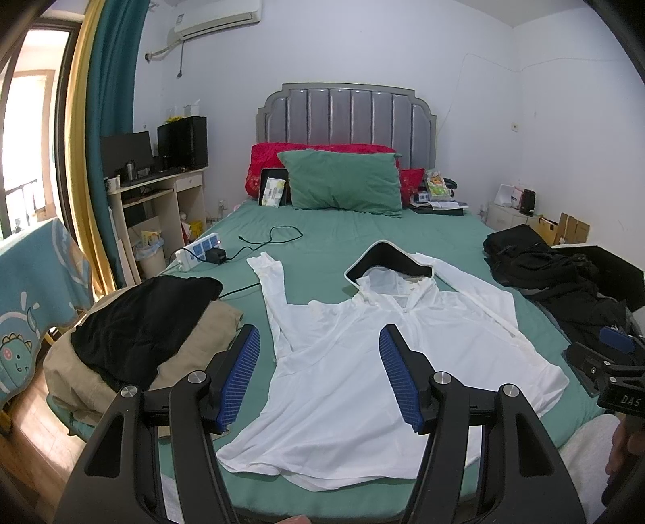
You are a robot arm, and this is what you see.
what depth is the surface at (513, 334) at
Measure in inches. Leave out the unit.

16.0

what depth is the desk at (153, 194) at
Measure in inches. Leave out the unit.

54.3

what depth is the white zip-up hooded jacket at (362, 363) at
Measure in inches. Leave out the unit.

15.5

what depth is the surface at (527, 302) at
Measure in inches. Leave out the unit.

20.8

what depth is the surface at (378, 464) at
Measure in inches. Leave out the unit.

8.9

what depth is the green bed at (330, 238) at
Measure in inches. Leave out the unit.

38.0

